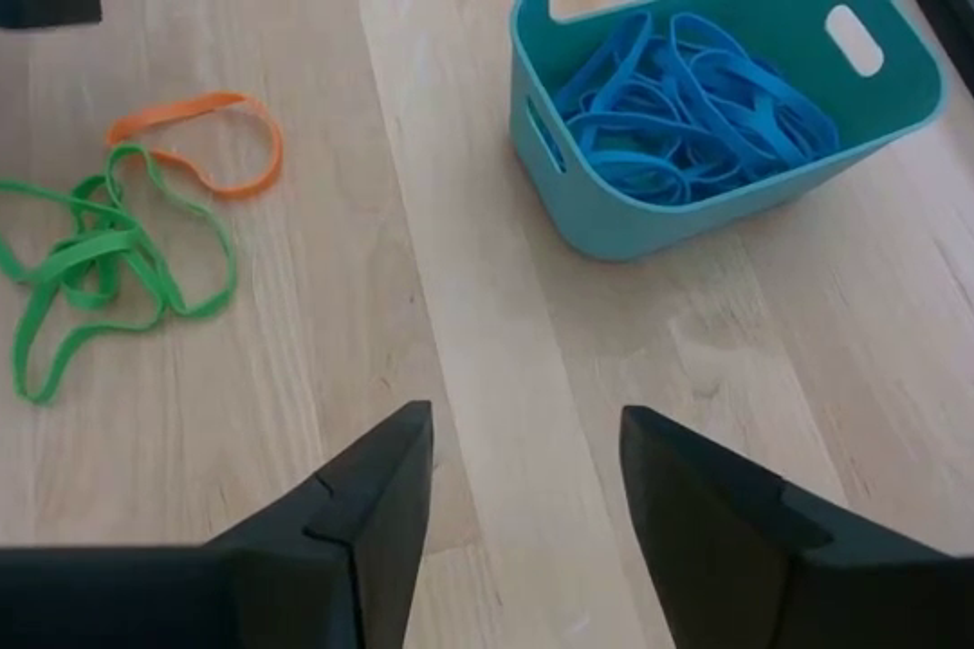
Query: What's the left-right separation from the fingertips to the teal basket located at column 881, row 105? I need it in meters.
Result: 0.154 m to the right
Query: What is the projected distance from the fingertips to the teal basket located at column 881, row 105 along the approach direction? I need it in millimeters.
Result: approximately 157 mm
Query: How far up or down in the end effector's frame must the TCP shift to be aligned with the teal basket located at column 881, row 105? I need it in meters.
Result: 0.058 m up
